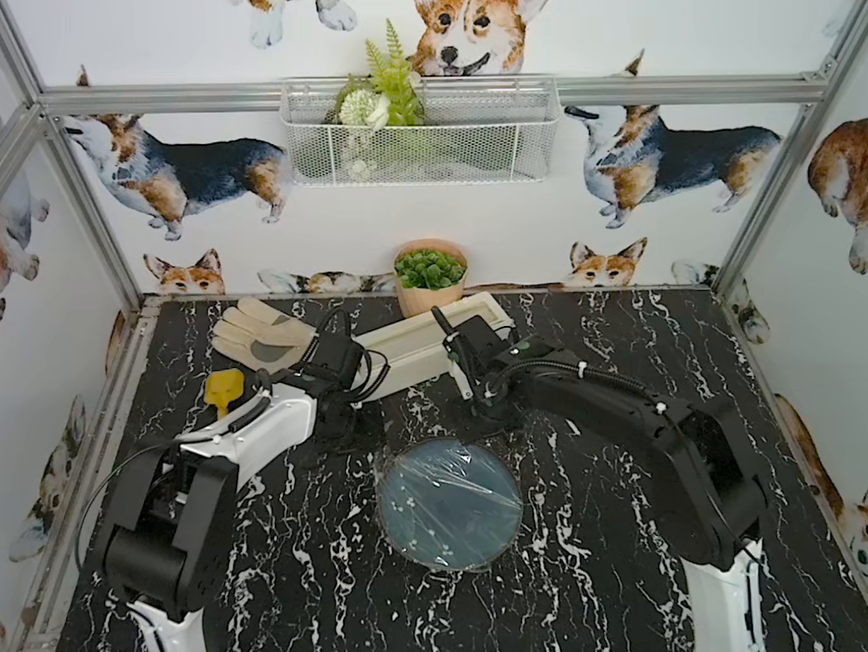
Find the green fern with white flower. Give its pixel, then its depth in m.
(383, 93), 0.835 m
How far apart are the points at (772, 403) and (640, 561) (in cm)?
45.2
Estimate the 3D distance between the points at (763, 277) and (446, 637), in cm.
88.7
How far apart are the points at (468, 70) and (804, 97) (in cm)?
51.4
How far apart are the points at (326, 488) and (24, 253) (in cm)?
56.6
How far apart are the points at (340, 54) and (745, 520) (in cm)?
77.8
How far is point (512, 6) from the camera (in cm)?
87.5
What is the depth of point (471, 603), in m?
0.86
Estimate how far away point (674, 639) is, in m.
0.83
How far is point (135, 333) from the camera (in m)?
1.23
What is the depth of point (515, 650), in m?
0.82
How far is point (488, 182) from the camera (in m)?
0.93
